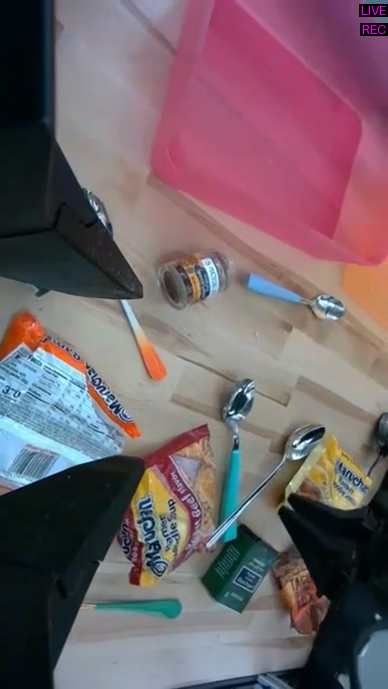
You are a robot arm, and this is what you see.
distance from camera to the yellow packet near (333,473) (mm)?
~437 mm

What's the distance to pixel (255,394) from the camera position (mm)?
~393 mm

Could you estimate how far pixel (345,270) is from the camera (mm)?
~431 mm

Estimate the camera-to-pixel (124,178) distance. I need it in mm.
~282 mm

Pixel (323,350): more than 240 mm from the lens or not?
yes

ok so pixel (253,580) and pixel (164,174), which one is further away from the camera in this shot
pixel (253,580)

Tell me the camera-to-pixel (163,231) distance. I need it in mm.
~306 mm

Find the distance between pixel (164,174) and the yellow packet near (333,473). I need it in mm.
~391 mm

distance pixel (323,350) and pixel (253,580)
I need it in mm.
~286 mm

